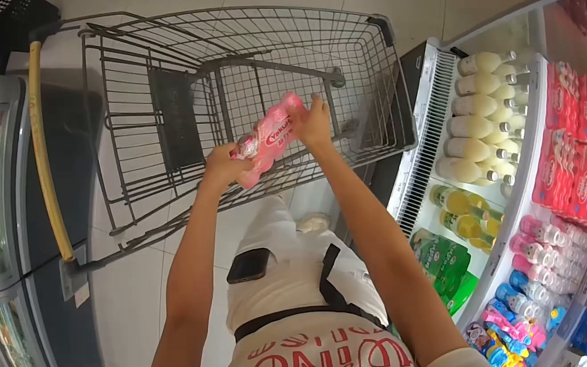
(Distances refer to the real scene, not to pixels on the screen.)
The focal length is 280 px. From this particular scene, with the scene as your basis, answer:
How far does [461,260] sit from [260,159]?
721 mm

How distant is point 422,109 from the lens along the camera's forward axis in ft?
2.847

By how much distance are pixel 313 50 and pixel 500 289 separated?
36.70 inches

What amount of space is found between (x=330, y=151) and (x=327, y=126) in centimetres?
6.2

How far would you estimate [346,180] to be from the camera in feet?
1.404

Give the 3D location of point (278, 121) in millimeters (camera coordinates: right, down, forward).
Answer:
(-30, -126, 548)

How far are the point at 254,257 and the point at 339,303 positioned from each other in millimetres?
222

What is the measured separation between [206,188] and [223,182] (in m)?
0.033

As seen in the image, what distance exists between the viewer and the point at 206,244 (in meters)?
0.405

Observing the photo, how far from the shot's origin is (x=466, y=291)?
0.770 m

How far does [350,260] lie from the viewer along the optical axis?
0.549 m

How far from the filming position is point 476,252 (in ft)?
2.842

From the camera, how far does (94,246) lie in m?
1.274

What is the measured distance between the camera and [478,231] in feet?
2.370

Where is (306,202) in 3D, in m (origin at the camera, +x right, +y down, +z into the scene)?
(0.062, 0.091, 1.303)

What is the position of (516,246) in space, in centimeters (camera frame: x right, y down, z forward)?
(61.0, 15.3, 55.0)

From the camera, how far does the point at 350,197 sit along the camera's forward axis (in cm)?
41.6
